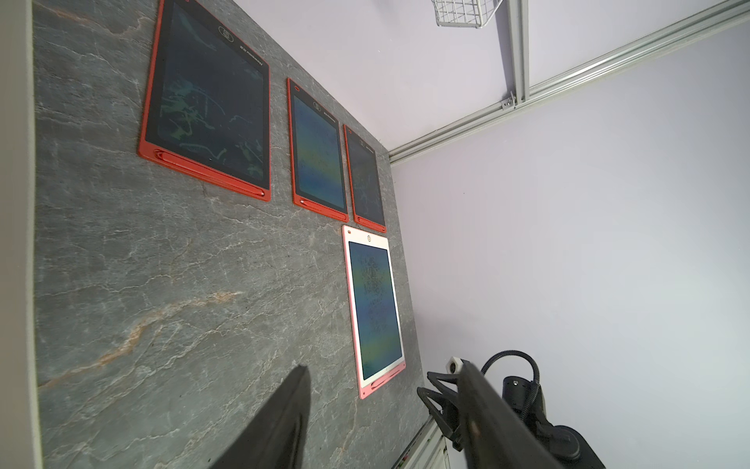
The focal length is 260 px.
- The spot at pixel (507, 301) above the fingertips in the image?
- Yes.
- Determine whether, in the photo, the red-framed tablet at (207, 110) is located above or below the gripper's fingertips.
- Above.
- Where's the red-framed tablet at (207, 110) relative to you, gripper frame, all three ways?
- 0.202 m left, 0.068 m up, 0.275 m forward.
